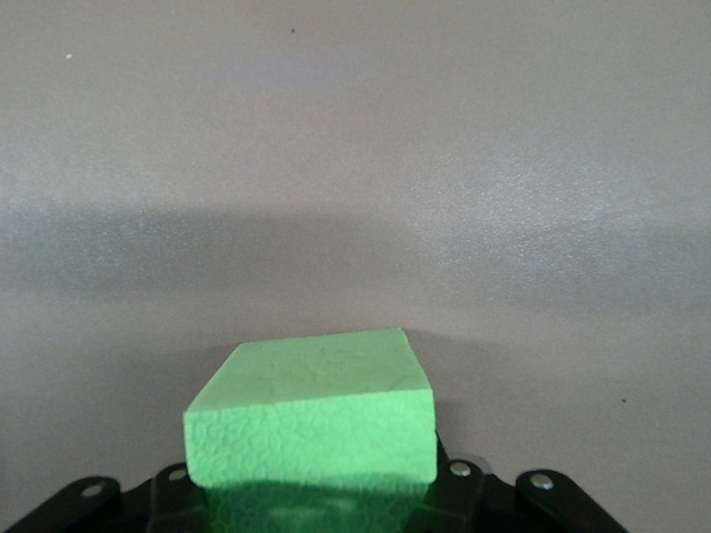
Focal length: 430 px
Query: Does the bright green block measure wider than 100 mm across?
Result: No.
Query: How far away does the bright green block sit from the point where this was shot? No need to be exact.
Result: About 106 mm.
